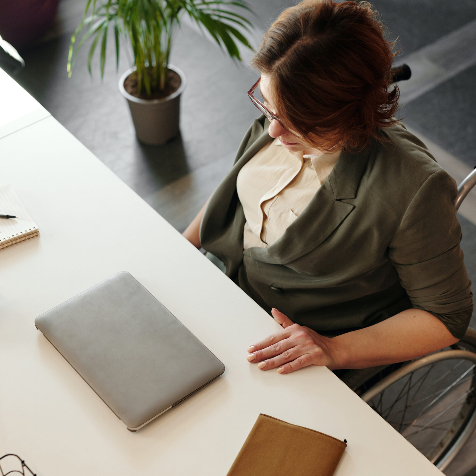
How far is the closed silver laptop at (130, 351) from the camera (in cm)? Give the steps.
Opposite edges: (81, 292), (180, 401)
Physical size ≈ 24.8 cm
Apparent size = √((180 - 81)² + (401 - 292)²) = 147 px
Focal length ≈ 580 px
Distance from the camera = focal length × physical size / apparent size = 580 × 24.8 / 147 = 97.9 cm
